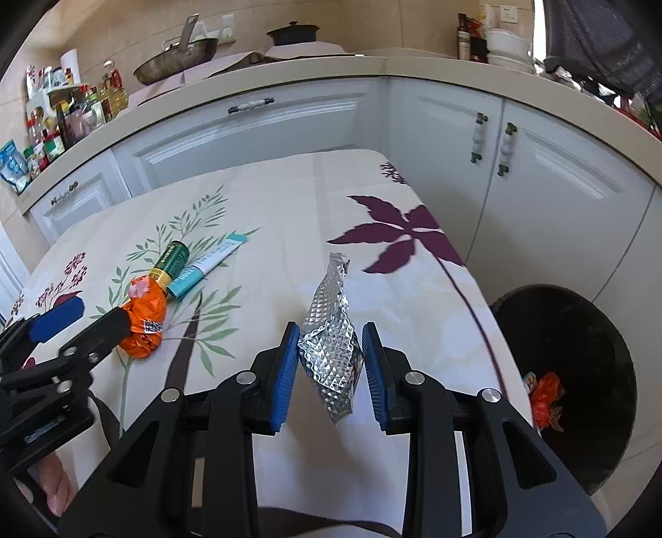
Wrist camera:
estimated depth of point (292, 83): 0.53 metres
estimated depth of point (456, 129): 0.48 metres
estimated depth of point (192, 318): 0.17 metres
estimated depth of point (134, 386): 0.12 metres
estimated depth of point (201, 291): 0.19 metres
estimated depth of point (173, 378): 0.13 metres
